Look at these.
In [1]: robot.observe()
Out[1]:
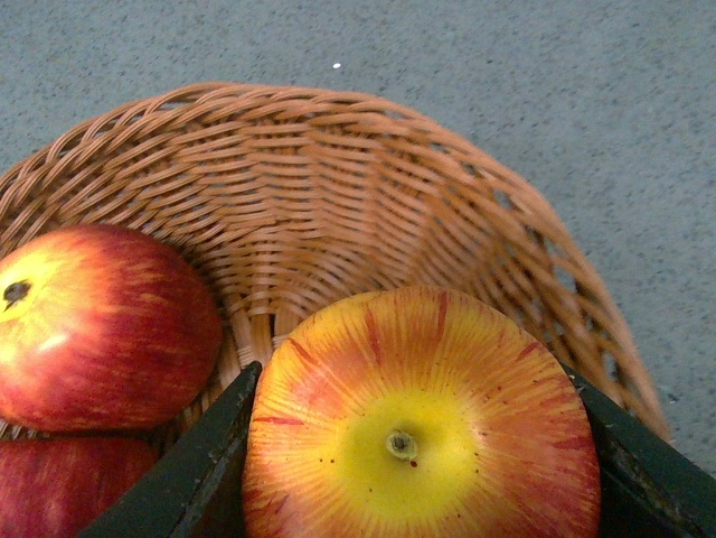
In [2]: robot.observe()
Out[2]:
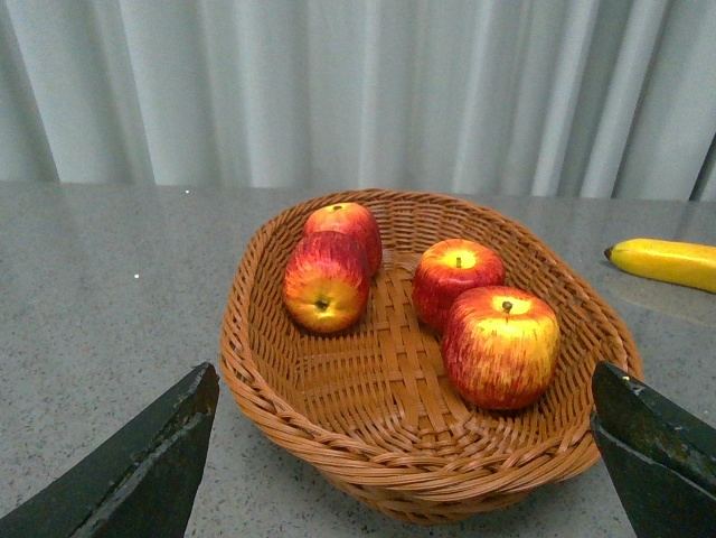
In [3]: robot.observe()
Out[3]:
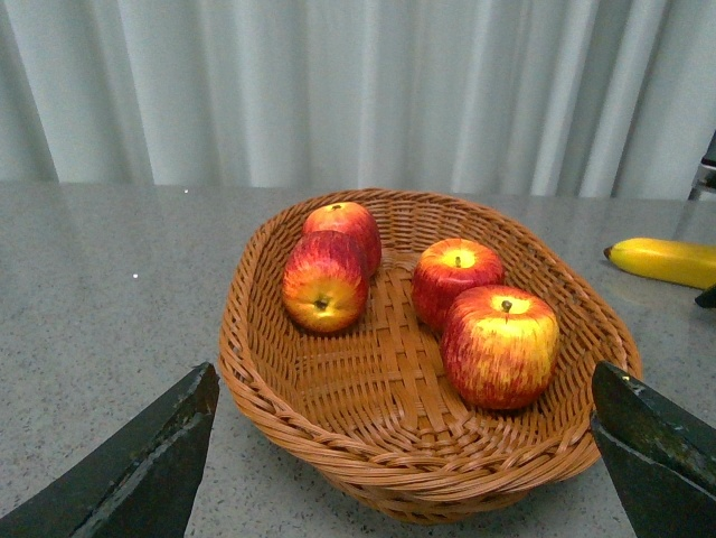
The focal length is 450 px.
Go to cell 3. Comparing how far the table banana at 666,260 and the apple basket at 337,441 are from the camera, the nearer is the apple basket.
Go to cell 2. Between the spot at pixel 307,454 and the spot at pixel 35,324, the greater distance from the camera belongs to the spot at pixel 35,324.
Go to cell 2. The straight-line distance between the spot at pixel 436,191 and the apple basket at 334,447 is 22.2 inches.
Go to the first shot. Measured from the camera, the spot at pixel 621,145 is 8.6 inches away.
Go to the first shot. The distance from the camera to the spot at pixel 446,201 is 6.2 inches.
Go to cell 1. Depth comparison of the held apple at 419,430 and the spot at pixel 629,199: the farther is the spot at pixel 629,199.
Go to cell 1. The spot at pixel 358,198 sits 7.0 inches from the camera.
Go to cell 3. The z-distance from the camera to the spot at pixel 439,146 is 26.1 inches.
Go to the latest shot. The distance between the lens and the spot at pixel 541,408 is 10.4 inches.
